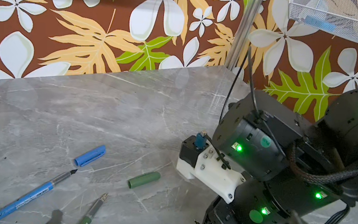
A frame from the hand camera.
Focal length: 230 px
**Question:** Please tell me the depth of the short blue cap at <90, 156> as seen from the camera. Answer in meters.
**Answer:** That's 0.397m.

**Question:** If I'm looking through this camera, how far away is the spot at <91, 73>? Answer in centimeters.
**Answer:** Roughly 60.9cm.

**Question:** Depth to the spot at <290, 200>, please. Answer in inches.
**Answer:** I'd say 9.0in.

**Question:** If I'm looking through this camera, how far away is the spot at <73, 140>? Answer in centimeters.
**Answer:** The camera is 42.3cm from the spot at <73, 140>.

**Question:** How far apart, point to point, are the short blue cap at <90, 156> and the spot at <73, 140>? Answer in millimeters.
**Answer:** Looks like 56mm.

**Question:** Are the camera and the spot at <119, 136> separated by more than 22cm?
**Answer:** yep

